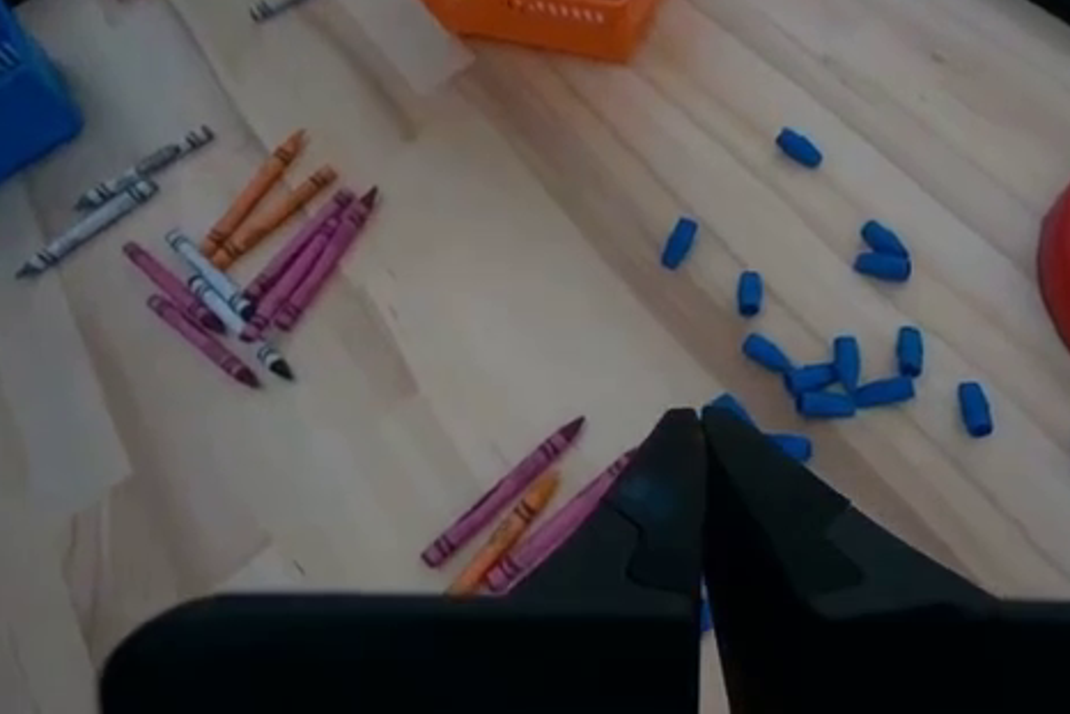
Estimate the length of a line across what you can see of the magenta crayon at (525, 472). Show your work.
Real size ≈ 9.2 cm
Edges: (426, 563), (584, 420)
Apparent size = sqrt((584 - 426)^2 + (563 - 420)^2) = 213 px
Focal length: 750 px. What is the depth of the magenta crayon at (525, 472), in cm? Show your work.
Distance from the camera = focal length * real size / apparent size = 750 * 9.2 / 213 = 32.4 cm
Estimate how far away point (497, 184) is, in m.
0.41
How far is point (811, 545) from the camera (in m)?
0.07
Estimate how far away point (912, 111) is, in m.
0.39
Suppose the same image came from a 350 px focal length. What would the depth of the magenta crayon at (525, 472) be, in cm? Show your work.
Distance from the camera = focal length * real size / apparent size = 350 * 9.2 / 213 = 15.1 cm
